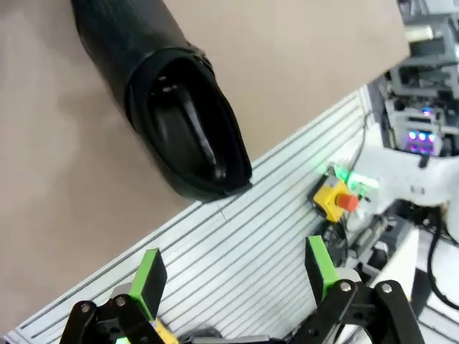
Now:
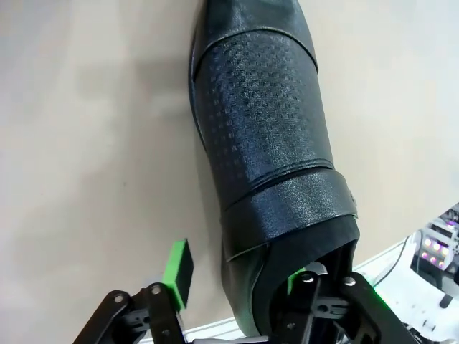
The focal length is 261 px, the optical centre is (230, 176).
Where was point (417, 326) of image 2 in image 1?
[407, 195]
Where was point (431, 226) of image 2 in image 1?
[408, 119]
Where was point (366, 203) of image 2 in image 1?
[267, 76]
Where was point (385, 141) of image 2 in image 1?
[262, 22]
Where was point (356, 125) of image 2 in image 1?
[224, 18]
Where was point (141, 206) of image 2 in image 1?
[77, 127]
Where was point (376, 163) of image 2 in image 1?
[261, 41]
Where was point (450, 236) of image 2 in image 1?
[429, 122]
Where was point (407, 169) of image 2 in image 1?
[301, 40]
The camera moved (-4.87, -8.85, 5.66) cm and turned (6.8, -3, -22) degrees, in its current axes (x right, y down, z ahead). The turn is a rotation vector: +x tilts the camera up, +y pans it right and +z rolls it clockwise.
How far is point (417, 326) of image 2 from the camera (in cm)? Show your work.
Same point in image 1: (407, 195)
Lens distortion: too large to triangulate
Estimated depth ~ 41.7 cm
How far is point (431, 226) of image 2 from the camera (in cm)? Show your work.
Same point in image 1: (408, 119)
Lens distortion: too large to triangulate
Estimated depth ~ 198.8 cm
